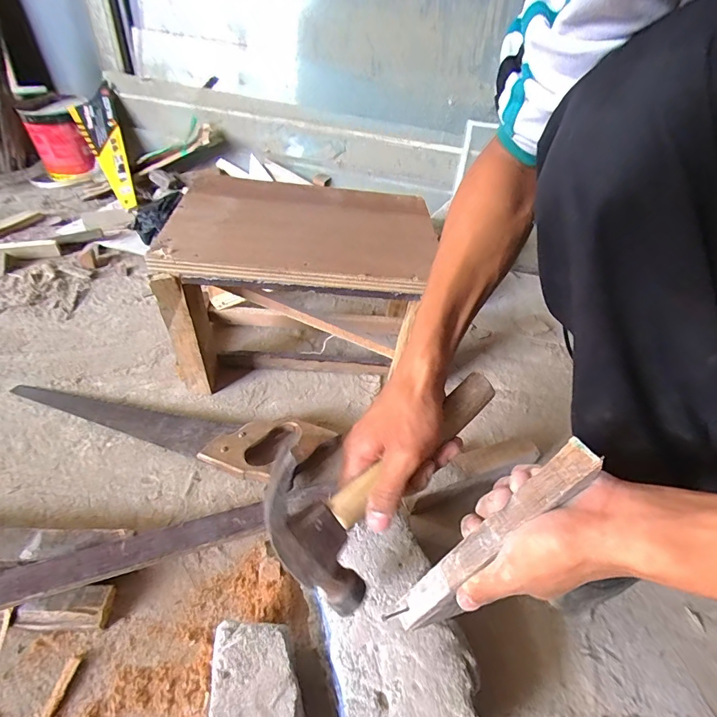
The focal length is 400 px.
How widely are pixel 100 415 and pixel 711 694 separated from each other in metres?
0.700

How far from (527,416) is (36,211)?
1.029 metres

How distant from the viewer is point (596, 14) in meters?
0.210

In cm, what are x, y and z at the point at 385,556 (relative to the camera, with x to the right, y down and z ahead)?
(2.4, 17.8, 35.9)

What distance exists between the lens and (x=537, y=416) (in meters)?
0.591

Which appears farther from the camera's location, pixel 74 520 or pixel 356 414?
pixel 356 414

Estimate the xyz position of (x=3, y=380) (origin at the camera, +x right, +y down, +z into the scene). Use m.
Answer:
(-0.479, 0.030, 0.538)

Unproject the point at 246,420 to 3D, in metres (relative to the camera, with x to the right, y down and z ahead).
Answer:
(-0.147, 0.082, 0.525)

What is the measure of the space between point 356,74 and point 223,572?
97.6 cm

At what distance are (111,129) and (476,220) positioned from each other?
3.041 feet

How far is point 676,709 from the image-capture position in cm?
35.1

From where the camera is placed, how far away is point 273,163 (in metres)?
0.890

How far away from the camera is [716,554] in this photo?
8.23 inches

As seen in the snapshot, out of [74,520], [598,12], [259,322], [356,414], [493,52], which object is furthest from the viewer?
[493,52]

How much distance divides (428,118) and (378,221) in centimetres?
52.8

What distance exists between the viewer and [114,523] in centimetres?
42.0

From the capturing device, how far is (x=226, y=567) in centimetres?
40.3

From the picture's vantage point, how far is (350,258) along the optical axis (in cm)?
44.7

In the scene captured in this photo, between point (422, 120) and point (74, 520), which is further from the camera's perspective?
point (422, 120)

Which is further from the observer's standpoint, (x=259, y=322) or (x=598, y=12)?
(x=259, y=322)

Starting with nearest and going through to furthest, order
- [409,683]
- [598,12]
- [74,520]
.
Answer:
[598,12] → [409,683] → [74,520]

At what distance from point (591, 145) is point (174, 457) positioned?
19.50 inches

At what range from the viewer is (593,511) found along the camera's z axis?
0.791 ft
